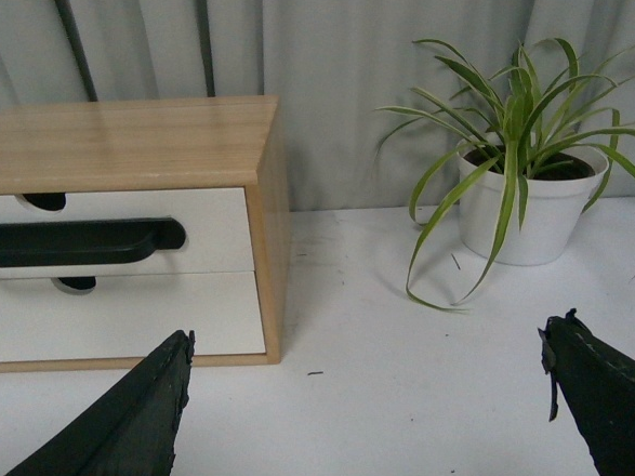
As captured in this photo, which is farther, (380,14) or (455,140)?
(455,140)

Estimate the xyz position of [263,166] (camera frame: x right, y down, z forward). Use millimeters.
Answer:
(-45, -60, 360)

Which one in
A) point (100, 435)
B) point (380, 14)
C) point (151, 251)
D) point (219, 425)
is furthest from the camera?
point (380, 14)

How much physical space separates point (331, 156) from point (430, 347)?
0.324m

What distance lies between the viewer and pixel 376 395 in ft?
1.318

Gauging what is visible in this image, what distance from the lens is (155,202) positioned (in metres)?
0.335

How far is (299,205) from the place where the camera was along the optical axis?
701mm

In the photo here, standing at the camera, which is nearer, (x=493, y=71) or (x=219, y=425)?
(x=219, y=425)

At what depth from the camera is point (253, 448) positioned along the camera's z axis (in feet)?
1.186

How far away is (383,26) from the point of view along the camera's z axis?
1.789ft

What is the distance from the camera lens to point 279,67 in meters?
0.559

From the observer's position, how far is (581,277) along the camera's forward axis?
1.765 ft

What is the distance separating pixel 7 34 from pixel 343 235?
0.499m

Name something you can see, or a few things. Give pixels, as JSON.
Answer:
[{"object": "cabinet", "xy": [131, 145]}]

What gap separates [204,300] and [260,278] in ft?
0.189

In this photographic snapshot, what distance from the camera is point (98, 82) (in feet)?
1.799

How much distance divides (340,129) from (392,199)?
15.1 cm

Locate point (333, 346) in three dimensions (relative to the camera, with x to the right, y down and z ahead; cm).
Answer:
(1.7, 11.5, 45.5)
